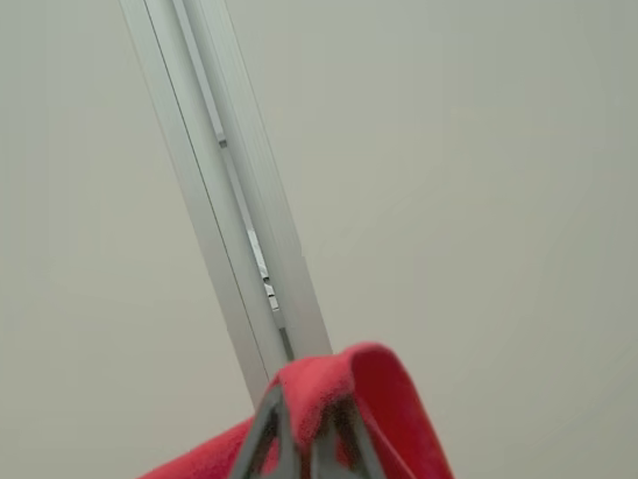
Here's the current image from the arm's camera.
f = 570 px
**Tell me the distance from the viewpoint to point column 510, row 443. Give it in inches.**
16

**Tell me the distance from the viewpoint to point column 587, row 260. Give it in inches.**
16

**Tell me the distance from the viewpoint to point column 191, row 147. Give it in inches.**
18

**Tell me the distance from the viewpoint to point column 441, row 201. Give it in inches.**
17

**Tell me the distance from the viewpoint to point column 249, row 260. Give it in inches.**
18

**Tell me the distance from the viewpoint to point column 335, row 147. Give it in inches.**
17

